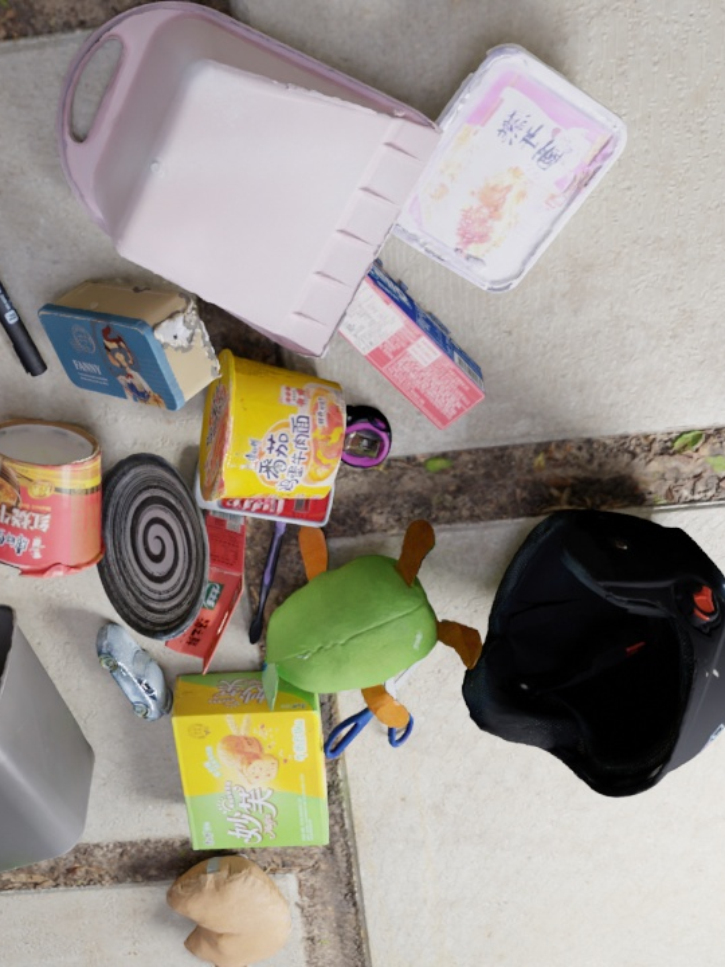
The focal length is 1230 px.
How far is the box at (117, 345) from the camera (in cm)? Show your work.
Opposite edges: (39, 319), (217, 362)
Real size ≈ 15.7 cm
Size in pixels = √((217 - 39)² + (362 - 319)²) = 183 px
Depth = focal length · real size / size in pixels = 1230 · 15.7 / 183 = 105.5 cm
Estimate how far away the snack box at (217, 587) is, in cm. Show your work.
Opposite edges: (234, 515), (191, 657)
Real size ≈ 14.4 cm
Size in pixels = √((234 - 191)² + (657 - 515)²) = 148 px
Depth = focal length · real size / size in pixels = 1230 · 14.4 / 148 = 119.7 cm
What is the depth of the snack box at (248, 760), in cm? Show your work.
Opposite edges: (248, 671), (248, 848)
Real size ≈ 19.6 cm
Size in pixels = 848 - 671 = 177 px
Depth = focal length · real size / size in pixels = 1230 · 19.6 / 177 = 136.2 cm
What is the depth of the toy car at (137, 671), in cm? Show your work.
Opposite edges: (102, 626), (165, 714)
Real size ≈ 11.5 cm
Size in pixels = √((165 - 102)² + (714 - 626)²) = 108 px
Depth = focal length · real size / size in pixels = 1230 · 11.5 / 108 = 131.0 cm
